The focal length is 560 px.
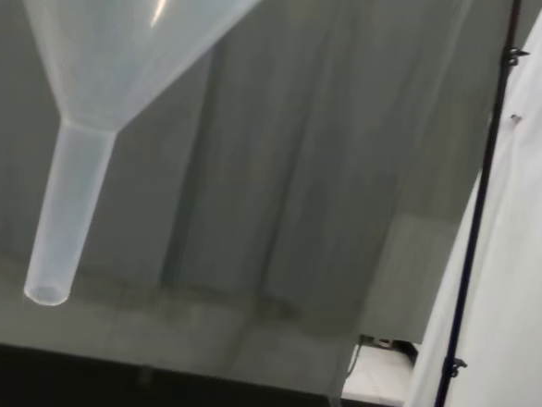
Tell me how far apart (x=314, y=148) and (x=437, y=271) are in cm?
50.2

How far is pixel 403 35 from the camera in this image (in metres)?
1.088

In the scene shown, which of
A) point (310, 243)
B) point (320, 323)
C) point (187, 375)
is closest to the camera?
point (187, 375)

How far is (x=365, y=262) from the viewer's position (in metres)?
1.237

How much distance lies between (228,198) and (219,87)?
0.222 metres

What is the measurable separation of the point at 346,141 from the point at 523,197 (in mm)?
492

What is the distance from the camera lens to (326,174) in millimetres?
1152

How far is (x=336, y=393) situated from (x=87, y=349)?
59.8 cm

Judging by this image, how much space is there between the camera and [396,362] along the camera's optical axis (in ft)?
8.925

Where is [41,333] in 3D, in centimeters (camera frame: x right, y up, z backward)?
(-49.3, -27.9, -121.3)

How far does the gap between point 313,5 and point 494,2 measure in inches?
15.01

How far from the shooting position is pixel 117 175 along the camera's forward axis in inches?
41.89

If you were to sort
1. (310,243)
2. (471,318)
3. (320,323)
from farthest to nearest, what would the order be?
(471,318), (320,323), (310,243)

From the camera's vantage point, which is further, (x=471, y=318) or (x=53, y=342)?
(x=471, y=318)

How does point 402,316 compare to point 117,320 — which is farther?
point 402,316

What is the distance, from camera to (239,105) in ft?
3.533

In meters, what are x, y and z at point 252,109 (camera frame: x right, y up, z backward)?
(-0.035, 0.181, -1.084)

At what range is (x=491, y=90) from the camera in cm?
121.7

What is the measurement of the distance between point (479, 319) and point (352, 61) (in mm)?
764

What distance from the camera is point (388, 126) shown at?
1.140m

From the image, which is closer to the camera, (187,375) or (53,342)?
(187,375)

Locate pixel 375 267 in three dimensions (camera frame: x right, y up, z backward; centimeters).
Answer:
(23.2, -14.3, -125.5)

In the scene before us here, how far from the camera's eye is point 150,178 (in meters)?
1.075
